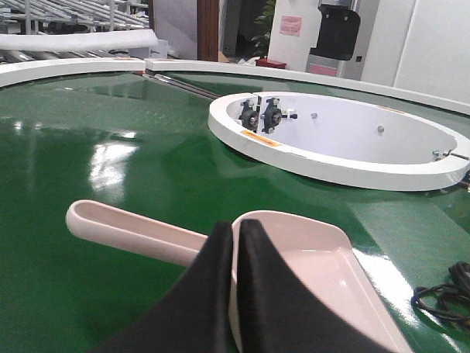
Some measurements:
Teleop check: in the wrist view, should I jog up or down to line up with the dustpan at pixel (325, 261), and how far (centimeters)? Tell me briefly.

19.6 cm down.

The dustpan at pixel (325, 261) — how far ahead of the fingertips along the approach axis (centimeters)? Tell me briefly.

24.2 cm forward.

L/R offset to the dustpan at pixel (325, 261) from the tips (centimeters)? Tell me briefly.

Should be 10.2 cm to the right.

